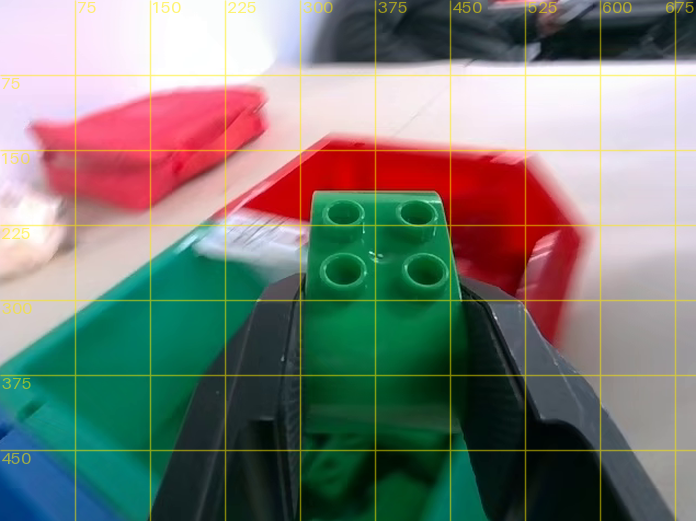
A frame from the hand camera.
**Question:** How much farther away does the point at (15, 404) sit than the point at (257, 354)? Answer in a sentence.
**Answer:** I'd say 0.083 m.

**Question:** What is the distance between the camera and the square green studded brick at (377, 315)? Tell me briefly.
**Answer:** 0.080 m or so.

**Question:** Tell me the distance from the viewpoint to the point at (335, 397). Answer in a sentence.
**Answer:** It's 0.078 m away.

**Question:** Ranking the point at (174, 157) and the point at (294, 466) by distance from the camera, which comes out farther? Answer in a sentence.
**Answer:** I'd go with the point at (174, 157).

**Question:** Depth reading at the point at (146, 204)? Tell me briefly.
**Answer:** Approximately 0.443 m.

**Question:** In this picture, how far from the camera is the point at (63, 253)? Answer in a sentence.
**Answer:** The point at (63, 253) sits about 0.402 m away.

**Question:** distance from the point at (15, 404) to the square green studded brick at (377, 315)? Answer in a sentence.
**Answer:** They're about 0.143 m apart.

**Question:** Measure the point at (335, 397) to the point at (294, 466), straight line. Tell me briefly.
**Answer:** Best guess: 0.018 m.

